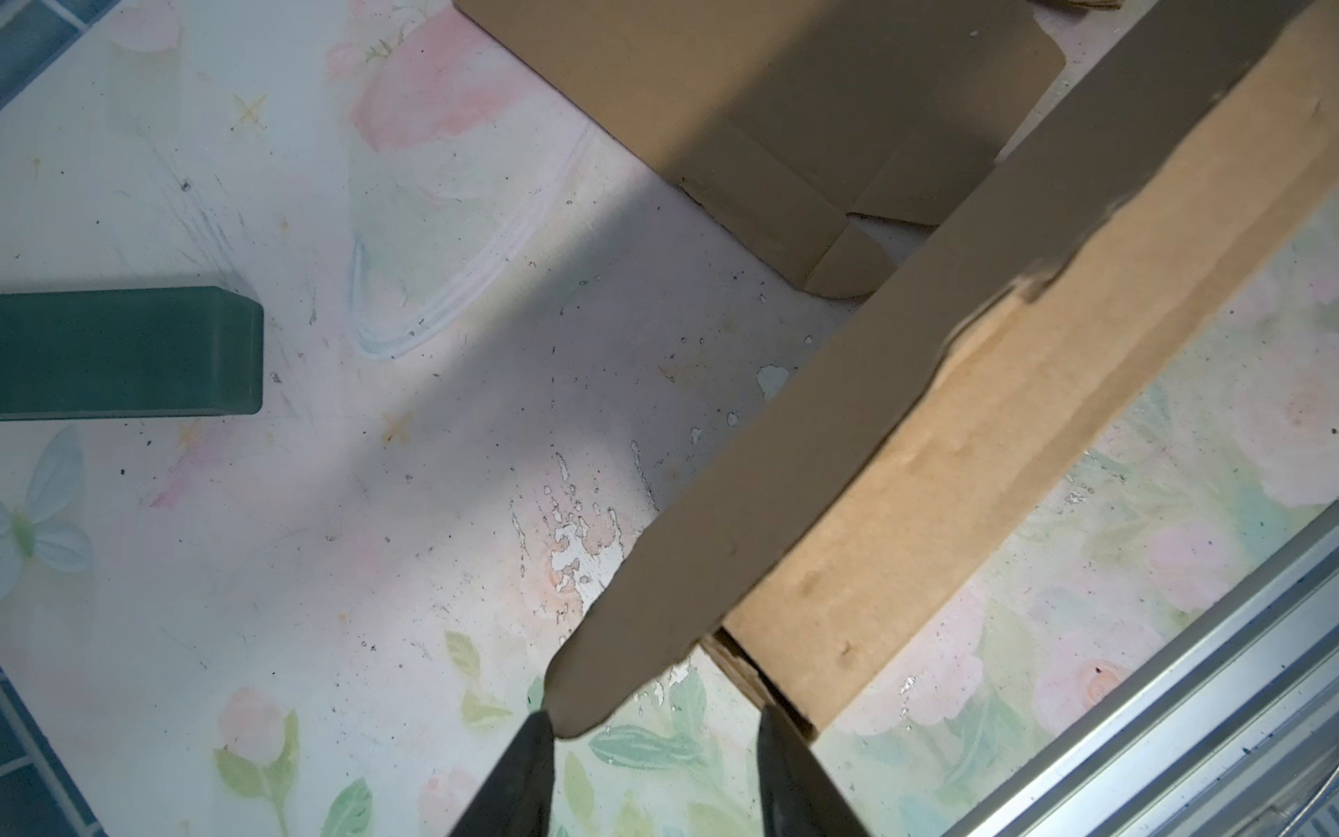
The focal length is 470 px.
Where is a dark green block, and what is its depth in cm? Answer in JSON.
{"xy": [155, 350], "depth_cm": 27.3}
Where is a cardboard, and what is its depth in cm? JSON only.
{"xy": [811, 111], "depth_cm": 28.4}
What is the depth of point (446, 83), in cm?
30.0
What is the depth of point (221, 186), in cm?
30.6
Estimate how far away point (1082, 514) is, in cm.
27.0
